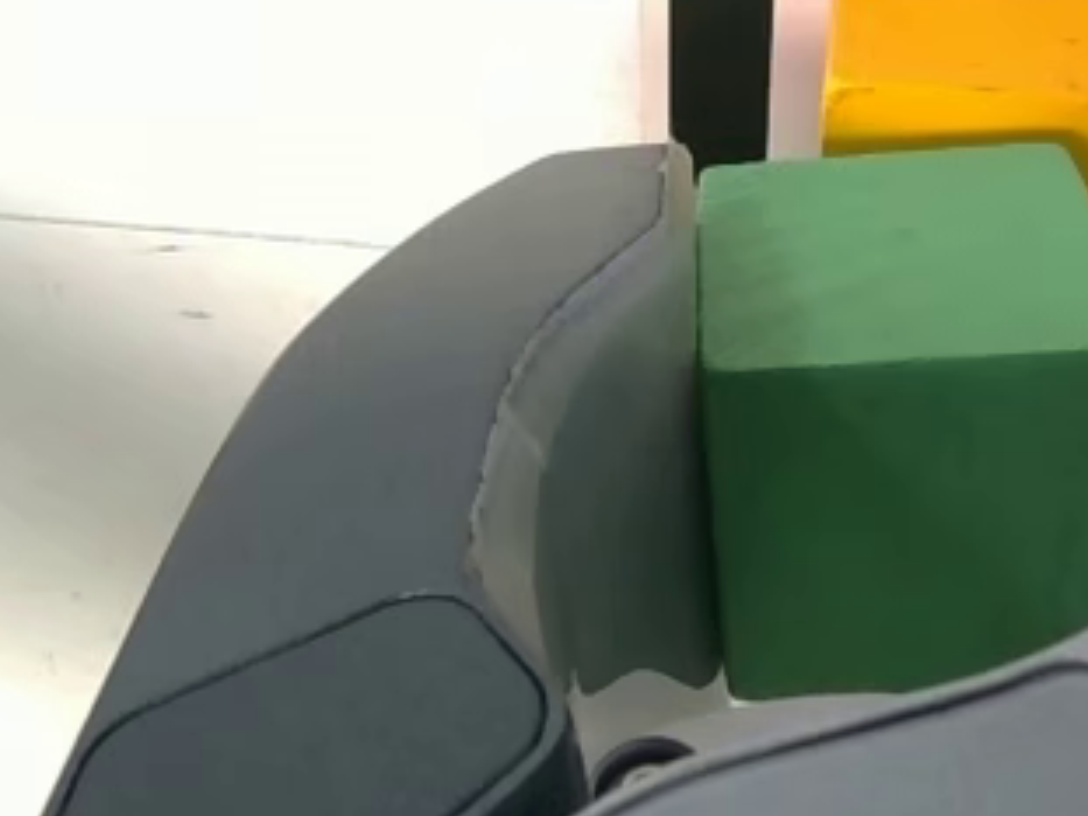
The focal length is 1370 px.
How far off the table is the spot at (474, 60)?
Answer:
0.0 centimetres
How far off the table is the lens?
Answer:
22.5 centimetres
